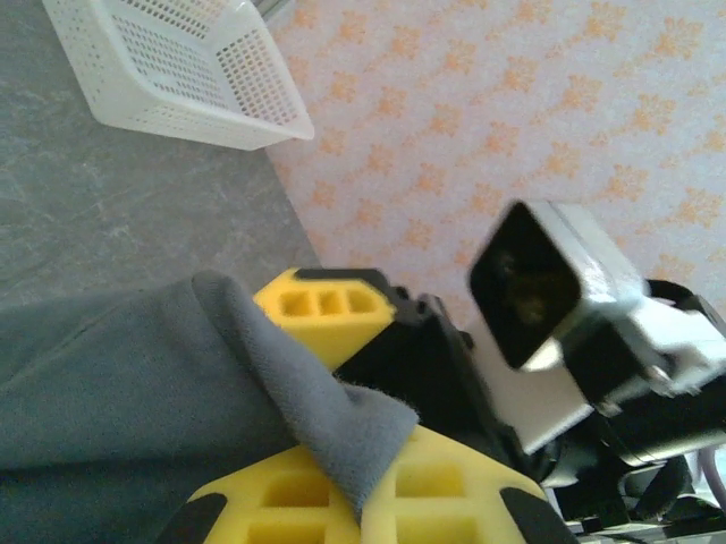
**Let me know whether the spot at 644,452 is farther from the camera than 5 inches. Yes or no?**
Yes

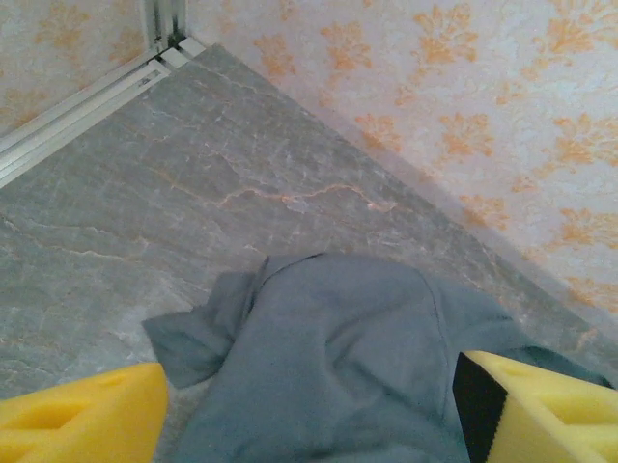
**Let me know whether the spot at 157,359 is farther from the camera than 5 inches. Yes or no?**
Yes

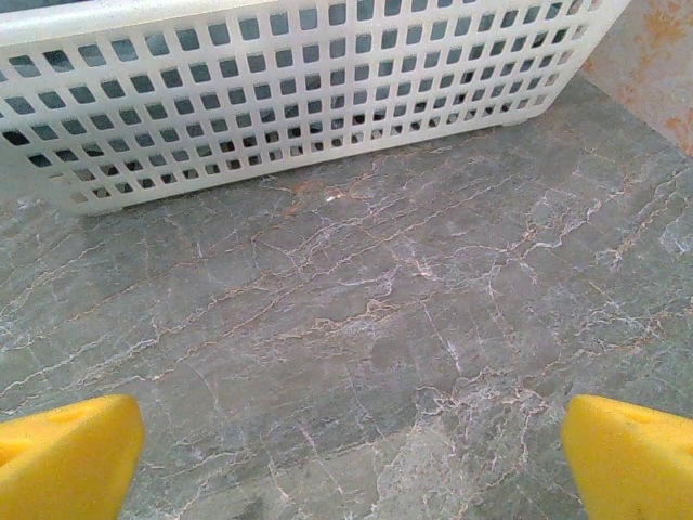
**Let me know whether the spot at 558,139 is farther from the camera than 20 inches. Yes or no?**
No

